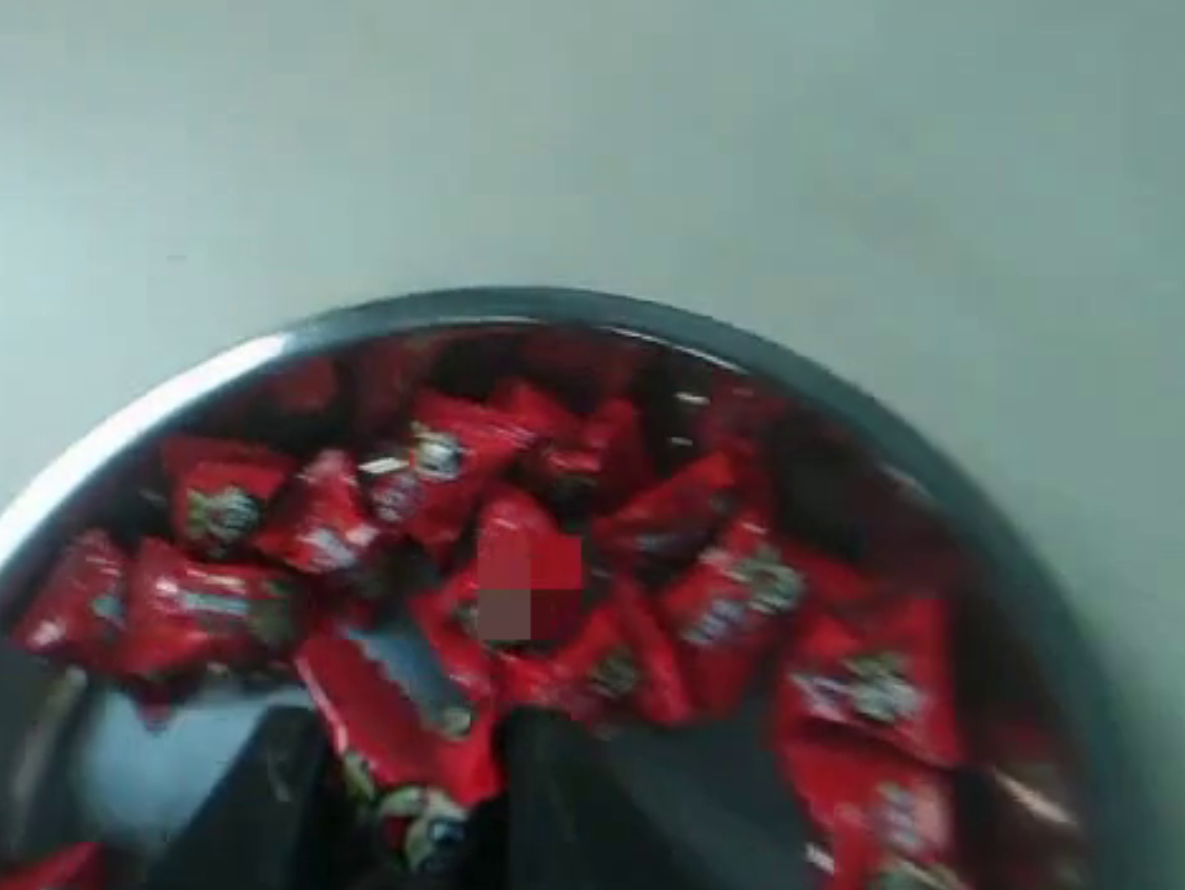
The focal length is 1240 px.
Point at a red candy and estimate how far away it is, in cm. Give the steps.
Pixel: (870, 663)
Edges: (784, 678), (948, 678)
Apparent size = 948 - 784 = 164 px
Physical size ~ 2.9 cm
Depth = focal length * physical size / apparent size = 1240 * 2.9 / 164 = 21.9 cm
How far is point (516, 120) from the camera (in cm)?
30.6
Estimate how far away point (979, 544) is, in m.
0.223
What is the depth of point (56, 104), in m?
0.330
